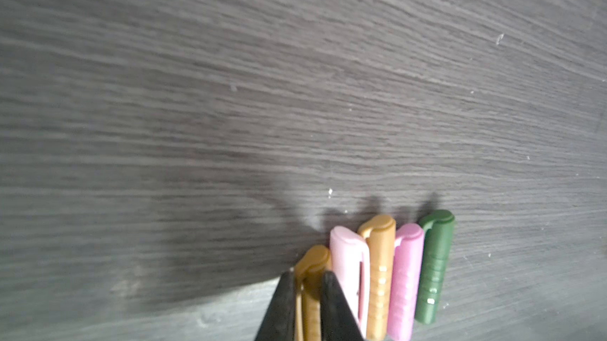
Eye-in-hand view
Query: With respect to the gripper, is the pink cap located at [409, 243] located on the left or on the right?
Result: right
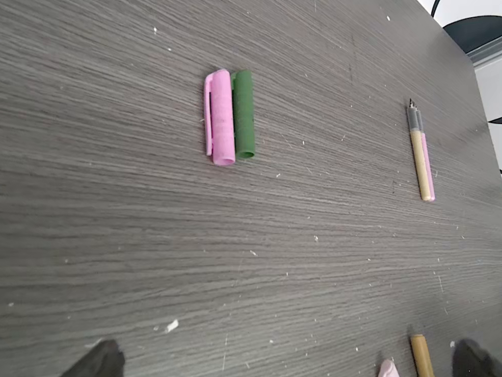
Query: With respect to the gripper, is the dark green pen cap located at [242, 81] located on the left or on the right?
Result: left
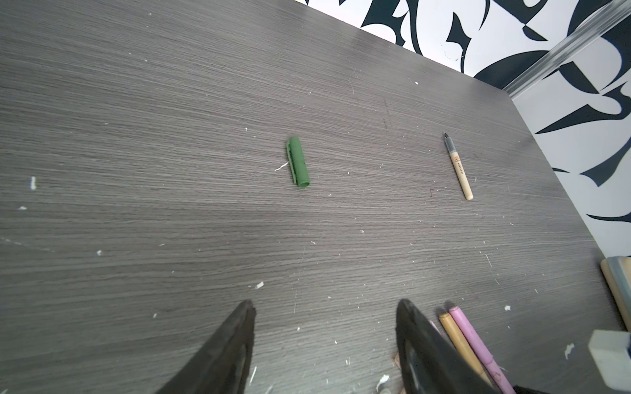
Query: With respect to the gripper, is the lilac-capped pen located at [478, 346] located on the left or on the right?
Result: right
